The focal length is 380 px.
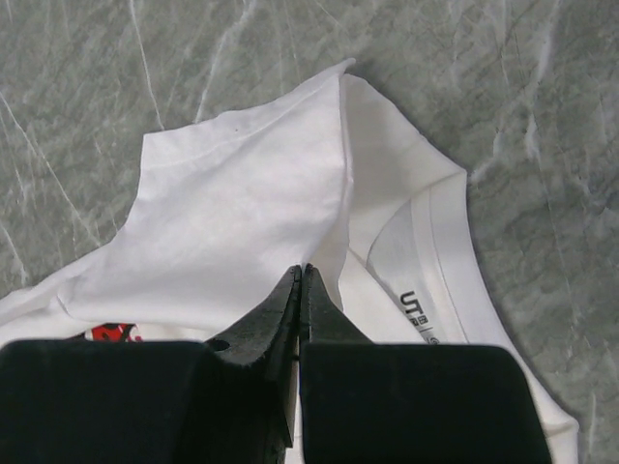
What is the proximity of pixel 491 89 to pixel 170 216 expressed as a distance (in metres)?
0.23

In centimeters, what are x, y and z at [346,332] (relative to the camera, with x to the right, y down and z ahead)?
(0.6, 2.2, 8.4)

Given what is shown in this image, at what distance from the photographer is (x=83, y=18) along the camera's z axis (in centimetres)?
31.1

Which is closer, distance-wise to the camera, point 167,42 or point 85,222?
point 167,42

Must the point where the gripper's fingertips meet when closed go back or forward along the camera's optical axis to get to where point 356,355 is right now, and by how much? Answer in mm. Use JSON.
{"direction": "back", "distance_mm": 116}

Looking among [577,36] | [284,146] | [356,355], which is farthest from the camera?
[284,146]

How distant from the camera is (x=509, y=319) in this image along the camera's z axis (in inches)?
8.06

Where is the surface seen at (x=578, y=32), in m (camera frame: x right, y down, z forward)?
(0.124, -0.093, 0.178)

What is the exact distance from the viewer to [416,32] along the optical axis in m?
0.21

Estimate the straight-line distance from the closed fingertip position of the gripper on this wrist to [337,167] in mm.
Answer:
87

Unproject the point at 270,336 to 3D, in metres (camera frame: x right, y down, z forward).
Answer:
(-0.010, 0.023, 0.081)

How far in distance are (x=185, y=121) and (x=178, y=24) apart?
6.9cm

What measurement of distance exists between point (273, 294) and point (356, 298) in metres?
0.14

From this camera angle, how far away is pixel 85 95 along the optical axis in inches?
12.63

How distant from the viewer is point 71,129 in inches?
13.12

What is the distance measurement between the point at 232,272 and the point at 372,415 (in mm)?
232

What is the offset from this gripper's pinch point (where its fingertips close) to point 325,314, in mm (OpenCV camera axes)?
(7, 3, -54)

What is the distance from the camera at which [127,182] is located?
1.024 ft

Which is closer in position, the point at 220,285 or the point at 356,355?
the point at 356,355

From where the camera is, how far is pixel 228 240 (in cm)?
25.7

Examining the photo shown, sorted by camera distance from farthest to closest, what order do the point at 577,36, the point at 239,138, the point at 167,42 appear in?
the point at 167,42
the point at 239,138
the point at 577,36

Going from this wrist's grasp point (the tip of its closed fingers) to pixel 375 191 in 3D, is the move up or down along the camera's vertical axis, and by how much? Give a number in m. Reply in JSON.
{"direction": "up", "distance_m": 0.041}

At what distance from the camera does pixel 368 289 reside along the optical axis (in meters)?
0.23

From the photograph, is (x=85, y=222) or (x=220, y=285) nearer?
(x=220, y=285)

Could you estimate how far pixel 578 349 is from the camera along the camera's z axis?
0.632 ft

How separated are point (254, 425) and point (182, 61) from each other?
10.99 inches
